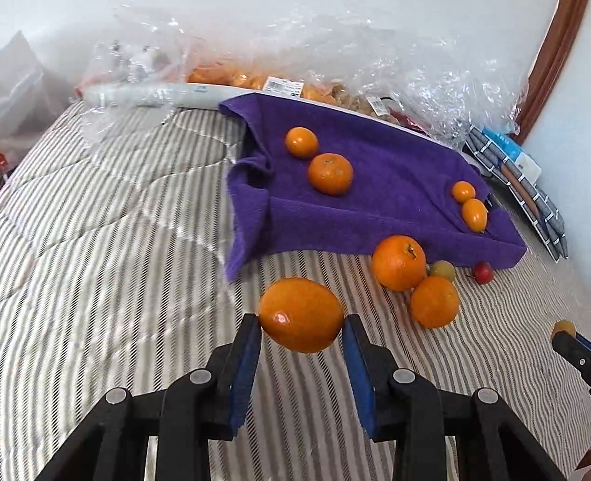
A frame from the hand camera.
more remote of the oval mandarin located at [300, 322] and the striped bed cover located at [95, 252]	the striped bed cover
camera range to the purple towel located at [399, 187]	315 millimeters
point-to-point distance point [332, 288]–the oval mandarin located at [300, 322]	99 millimeters
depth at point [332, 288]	202 millimeters
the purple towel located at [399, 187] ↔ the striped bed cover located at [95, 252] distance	310 millimeters
